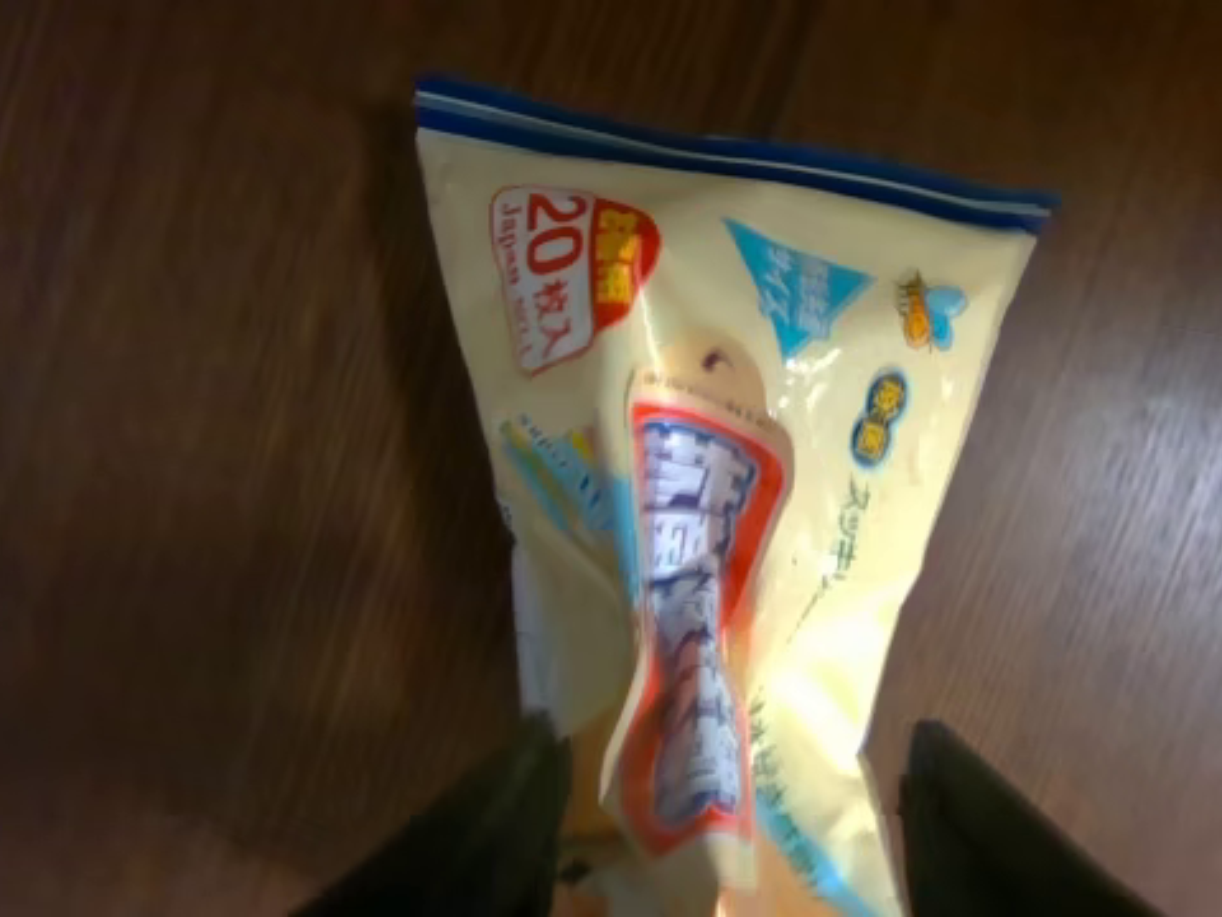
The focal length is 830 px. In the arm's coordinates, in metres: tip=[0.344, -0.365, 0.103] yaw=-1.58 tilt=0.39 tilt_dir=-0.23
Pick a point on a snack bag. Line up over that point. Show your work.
Snack bag: pixel (726, 296)
Spot straight below the gripper: (704, 648)
Gap right in the image ≈ 0.004 m
Gap up in the image ≈ 0.063 m
Image right, in the arm's axes = (cos(yaw), sin(yaw)) = (cos(-1.58), sin(-1.58)) = (-0.009, -1.000)
Image up, in the arm's axes = (-sin(yaw), cos(yaw)) = (1.000, -0.009)
Move = gap right * image right + gap up * image up = 0.004 * (-0.009, -1.000) + 0.063 * (1.000, -0.009) = (0.063, -0.005) m
Goal = tip + move = (0.344, -0.365) + (0.063, -0.005) = (0.407, -0.370) m
Distance to move = sqrt(0.063^2 + (-0.005)^2) = 0.063 m
Lined up before moving (within 0.02 m)? 0.063 >= 0.02, so no
